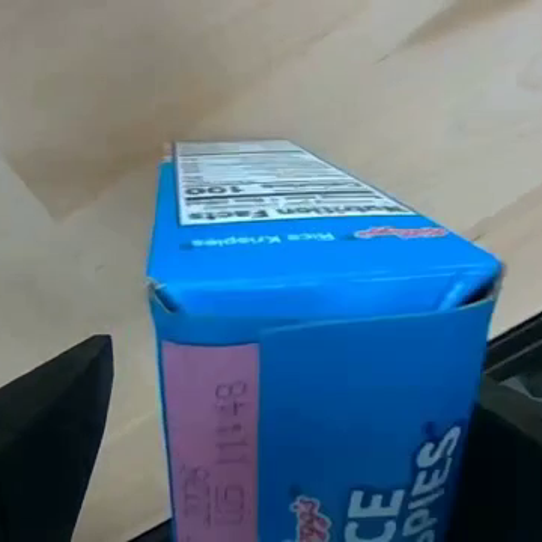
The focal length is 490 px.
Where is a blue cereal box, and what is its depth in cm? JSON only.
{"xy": [315, 325], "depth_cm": 5.1}
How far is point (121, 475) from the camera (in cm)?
22.2
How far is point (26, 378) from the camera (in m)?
0.081
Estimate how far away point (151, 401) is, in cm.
20.8
